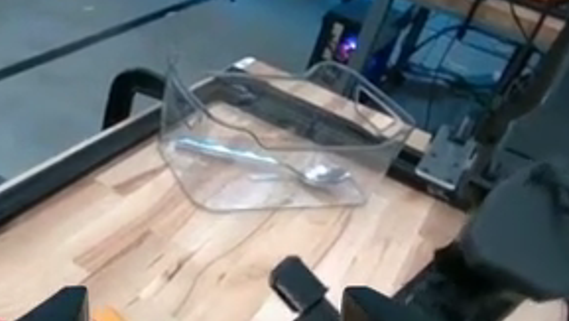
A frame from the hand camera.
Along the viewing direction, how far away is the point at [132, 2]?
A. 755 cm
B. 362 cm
B
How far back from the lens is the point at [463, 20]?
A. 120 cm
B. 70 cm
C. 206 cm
C
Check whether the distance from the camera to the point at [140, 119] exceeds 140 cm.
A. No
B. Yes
A
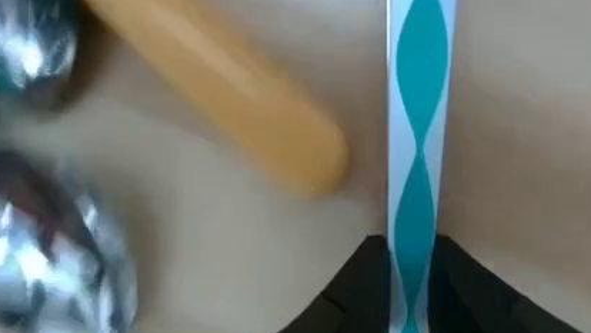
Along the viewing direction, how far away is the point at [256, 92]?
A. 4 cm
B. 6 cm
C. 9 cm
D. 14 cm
C
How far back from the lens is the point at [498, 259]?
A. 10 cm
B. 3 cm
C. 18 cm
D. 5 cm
A
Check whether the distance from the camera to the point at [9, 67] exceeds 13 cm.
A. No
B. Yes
A
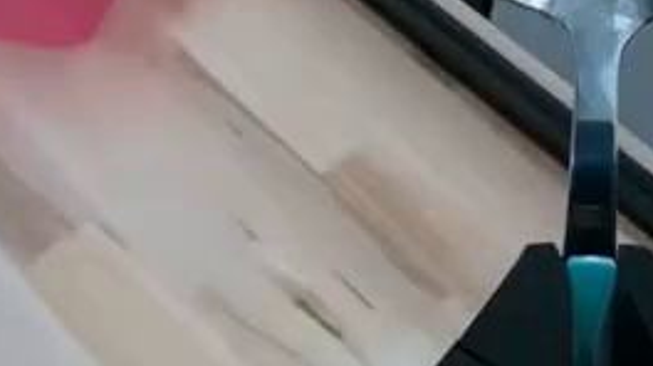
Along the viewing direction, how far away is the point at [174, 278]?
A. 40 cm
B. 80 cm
A
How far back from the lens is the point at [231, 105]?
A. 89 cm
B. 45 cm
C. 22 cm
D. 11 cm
B
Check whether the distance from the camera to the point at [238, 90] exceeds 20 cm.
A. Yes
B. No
A
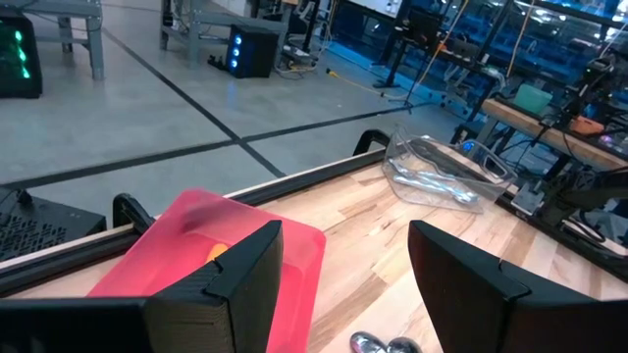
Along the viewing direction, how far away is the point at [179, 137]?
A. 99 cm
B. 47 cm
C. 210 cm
C
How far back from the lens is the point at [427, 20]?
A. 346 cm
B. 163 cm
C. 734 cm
A
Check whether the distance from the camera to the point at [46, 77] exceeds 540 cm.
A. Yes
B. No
B
